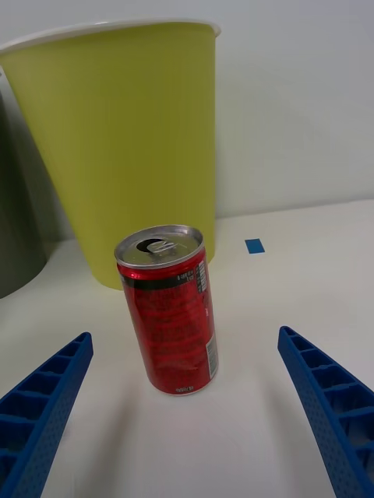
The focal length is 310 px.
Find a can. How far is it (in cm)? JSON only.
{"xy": [165, 282], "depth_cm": 15.8}
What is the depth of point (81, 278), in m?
0.366
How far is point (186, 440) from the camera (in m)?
0.178
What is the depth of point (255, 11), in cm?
35.0
